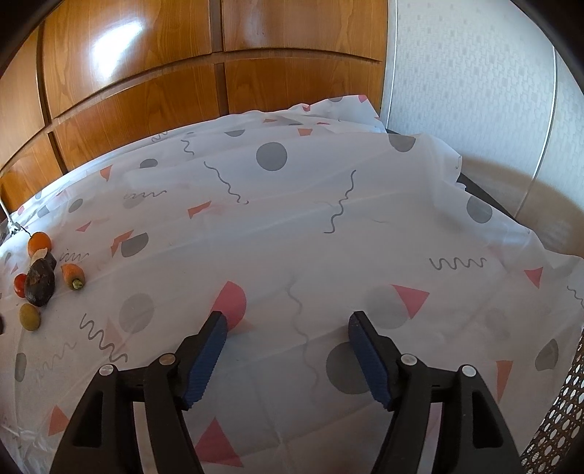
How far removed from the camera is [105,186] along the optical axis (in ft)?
0.776

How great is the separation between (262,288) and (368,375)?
0.080 m

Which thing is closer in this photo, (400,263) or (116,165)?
(400,263)

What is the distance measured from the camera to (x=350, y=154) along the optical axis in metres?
0.197

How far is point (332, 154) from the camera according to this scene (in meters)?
0.199

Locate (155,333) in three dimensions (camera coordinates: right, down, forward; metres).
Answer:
(-0.079, 0.048, 0.112)

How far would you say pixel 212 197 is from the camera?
211 mm

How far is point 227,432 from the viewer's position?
7.7 cm

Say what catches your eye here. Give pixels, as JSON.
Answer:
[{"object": "pale wall", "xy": [475, 91]}]

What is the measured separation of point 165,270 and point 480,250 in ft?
0.897

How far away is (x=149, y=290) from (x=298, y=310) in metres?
0.103

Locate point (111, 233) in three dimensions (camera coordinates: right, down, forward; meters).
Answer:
(-0.183, -0.022, 0.180)

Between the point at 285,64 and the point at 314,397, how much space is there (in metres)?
0.496

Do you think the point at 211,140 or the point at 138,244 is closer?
the point at 138,244

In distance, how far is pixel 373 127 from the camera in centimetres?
34.0

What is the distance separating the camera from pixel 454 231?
0.566 feet

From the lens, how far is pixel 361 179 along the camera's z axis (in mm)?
202

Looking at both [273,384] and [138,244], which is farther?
[138,244]
